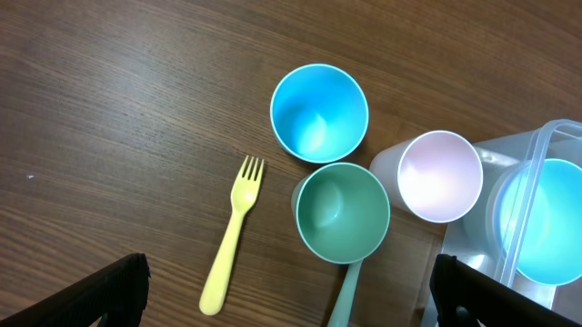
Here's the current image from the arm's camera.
Mirror this picture across its horizontal midline: is the container at pixel (512, 153) now right or left of centre? right
Suppose the lens faces south horizontally: is the container at pixel (512, 153) more to the west or east of the image centre? west
